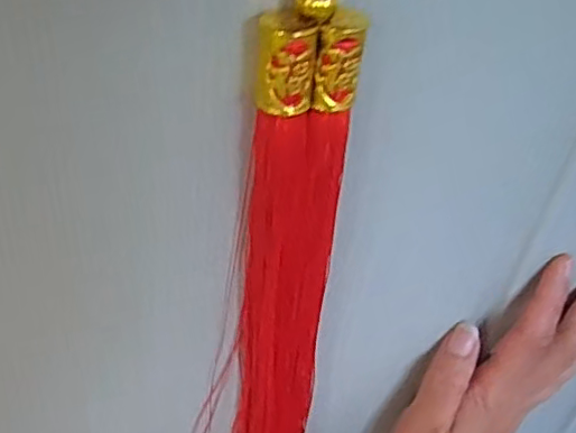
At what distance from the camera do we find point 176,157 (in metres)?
0.231

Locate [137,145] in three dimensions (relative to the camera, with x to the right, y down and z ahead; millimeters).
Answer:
(-49, -23, 221)

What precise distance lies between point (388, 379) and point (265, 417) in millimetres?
81

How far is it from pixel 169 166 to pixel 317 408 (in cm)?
17.8

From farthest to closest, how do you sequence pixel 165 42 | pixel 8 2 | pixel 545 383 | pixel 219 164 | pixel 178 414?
pixel 545 383 → pixel 178 414 → pixel 219 164 → pixel 165 42 → pixel 8 2

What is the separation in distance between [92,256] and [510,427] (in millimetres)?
247

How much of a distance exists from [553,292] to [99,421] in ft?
0.751

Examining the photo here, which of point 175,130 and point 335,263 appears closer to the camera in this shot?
point 175,130

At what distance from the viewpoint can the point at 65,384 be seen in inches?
10.99

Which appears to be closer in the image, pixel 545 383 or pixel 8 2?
pixel 8 2

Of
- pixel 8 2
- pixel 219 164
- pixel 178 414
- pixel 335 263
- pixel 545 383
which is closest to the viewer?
pixel 8 2

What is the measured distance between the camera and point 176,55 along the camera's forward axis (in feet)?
0.687

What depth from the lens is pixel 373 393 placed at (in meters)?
0.362

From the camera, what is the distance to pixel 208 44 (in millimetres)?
211

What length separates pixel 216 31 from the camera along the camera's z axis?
0.687ft

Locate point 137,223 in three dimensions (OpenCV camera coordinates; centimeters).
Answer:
(-5.5, 0.3, 24.2)

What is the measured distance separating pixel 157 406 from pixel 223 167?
0.450 feet

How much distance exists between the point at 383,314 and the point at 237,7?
0.172 meters

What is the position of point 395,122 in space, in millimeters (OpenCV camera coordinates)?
(39, -33, 257)

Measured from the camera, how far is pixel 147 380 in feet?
0.972

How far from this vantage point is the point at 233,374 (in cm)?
31.3

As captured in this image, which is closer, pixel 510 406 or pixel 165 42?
pixel 165 42

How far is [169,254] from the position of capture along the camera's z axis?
0.257 m
